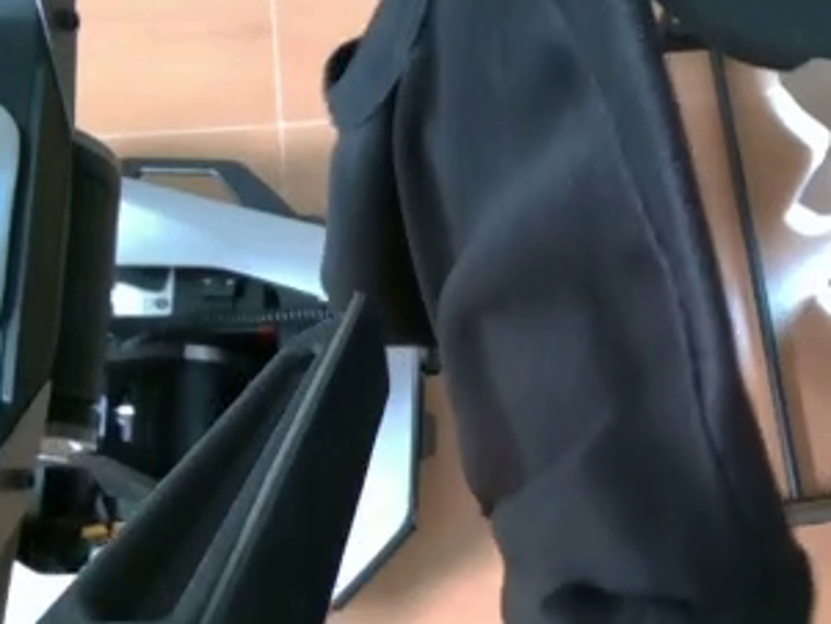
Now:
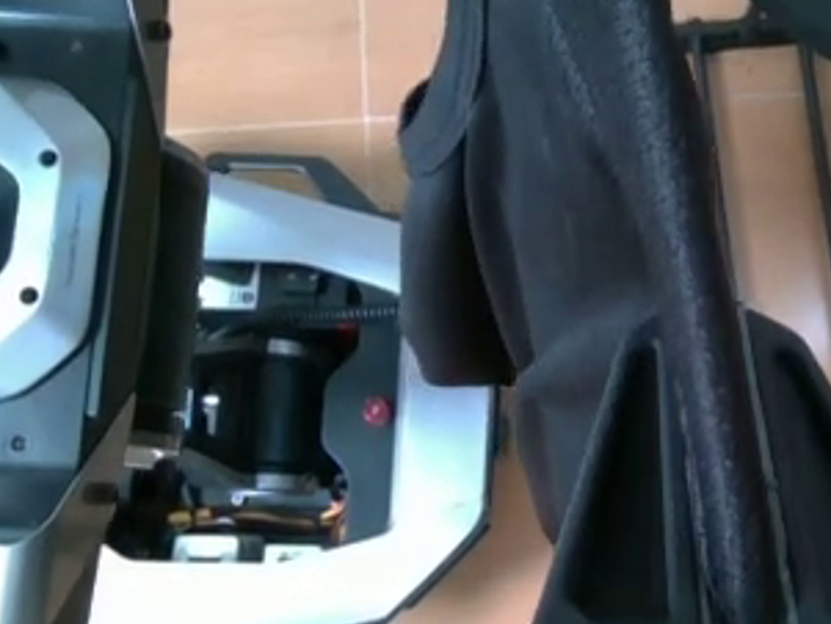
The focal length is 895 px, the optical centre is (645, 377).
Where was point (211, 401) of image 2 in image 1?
[125, 411]
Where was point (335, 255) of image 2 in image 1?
[251, 258]
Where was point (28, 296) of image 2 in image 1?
out of view
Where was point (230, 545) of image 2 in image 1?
hidden
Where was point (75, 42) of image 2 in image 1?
out of view
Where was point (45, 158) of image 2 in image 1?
out of view
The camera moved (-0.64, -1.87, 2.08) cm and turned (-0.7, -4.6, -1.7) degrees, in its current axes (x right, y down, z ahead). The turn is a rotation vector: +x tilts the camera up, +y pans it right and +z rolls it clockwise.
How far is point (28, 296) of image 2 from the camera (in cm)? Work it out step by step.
Same point in image 1: out of view, so can't triangulate
Depth by eye ≈ 37.5 cm
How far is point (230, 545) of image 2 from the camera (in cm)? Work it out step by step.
Same point in image 1: hidden, so can't triangulate
Depth by eye ≈ 98.2 cm
